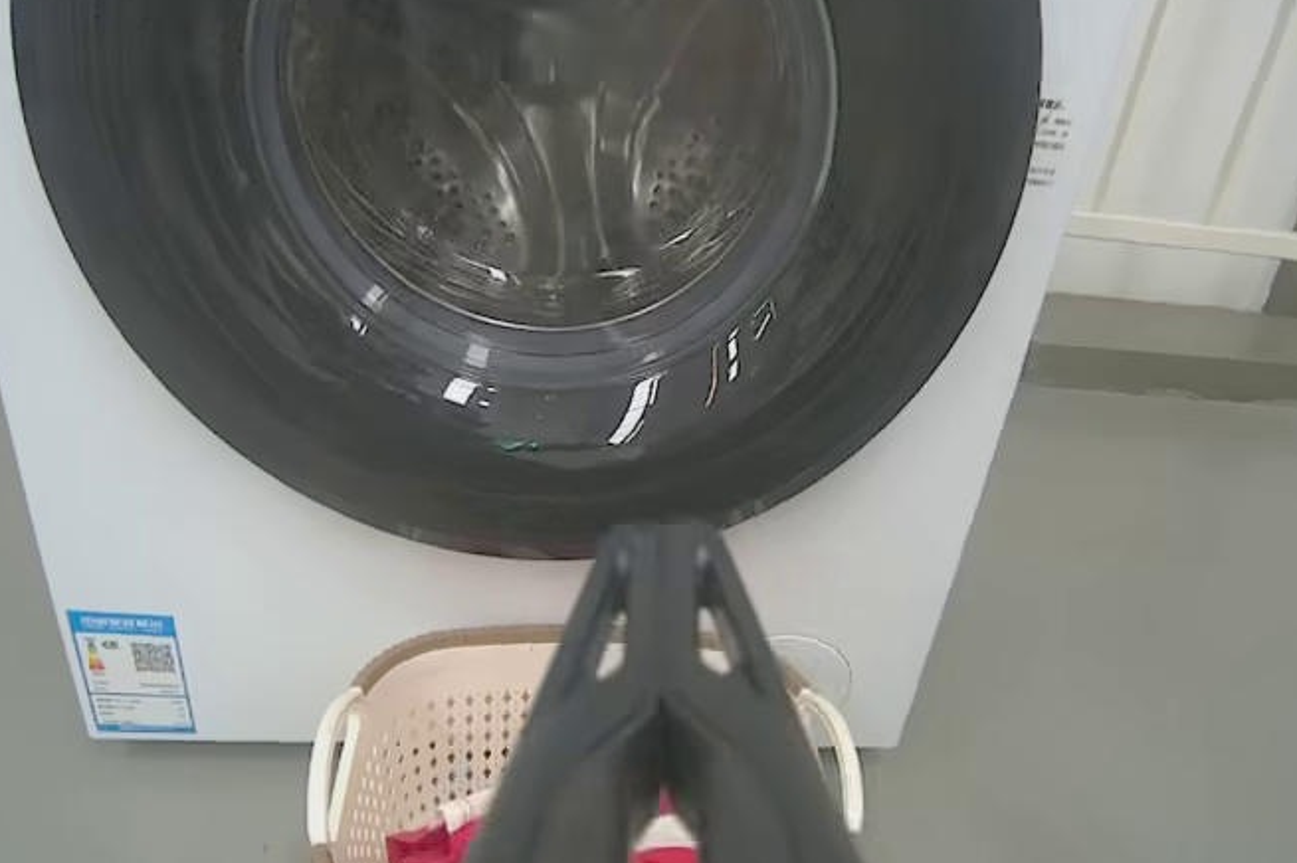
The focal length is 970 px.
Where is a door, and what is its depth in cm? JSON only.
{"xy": [147, 95], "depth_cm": 42.3}
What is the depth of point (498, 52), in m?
0.48
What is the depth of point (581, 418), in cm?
52.7
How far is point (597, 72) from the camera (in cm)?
48.4
